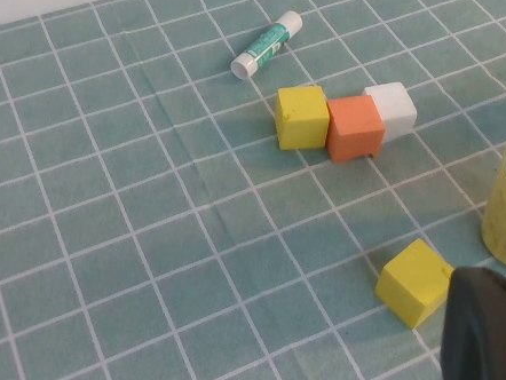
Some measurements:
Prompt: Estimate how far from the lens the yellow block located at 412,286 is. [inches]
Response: 17.0 in.

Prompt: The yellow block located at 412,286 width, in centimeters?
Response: 4.6 cm.

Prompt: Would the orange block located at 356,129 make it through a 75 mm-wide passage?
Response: Yep.

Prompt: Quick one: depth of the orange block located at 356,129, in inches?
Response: 19.9 in.

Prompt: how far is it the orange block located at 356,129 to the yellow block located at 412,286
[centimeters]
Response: 12.5 cm.

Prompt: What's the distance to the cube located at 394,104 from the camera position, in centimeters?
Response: 53.3 cm.

